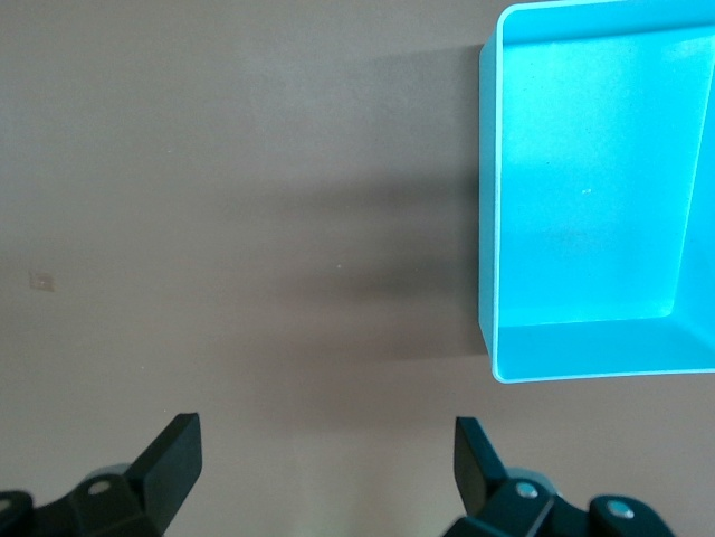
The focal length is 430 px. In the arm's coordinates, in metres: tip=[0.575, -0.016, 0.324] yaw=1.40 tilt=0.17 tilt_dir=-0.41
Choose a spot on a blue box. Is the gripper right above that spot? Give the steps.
Blue box: at (597, 92)
Where the gripper would land: (359, 241)
Offset right in the picture ≈ 0.237 m
Offset up in the picture ≈ 0.151 m
Picture right, in the arm's axes = (cos(yaw), sin(yaw)) = (cos(1.40), sin(1.40)) = (0.170, 0.985)
Picture up, in the arm's axes = (-sin(yaw), cos(yaw)) = (-0.985, 0.170)
Move = offset right · picture right + offset up · picture up = 0.237 · (0.170, 0.985) + 0.151 · (-0.985, 0.170) = (-0.108, 0.259) m
Target = tip + move = (0.575, -0.016) + (-0.108, 0.259) = (0.467, 0.243) m
Length of the move = √((-0.108)² + 0.259²) = 0.281 m
Lined up (within 0.02 m)? 0.281 ≥ 0.02, so no
